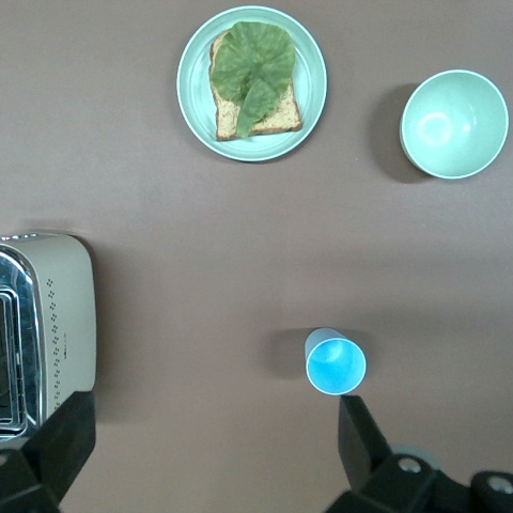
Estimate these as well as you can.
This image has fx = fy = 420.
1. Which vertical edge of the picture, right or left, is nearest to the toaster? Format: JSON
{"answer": "left"}
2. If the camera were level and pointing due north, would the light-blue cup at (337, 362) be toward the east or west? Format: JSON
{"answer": "east"}
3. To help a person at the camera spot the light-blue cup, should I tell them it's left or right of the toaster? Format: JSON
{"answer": "right"}
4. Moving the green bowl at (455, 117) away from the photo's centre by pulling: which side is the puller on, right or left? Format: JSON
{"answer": "right"}
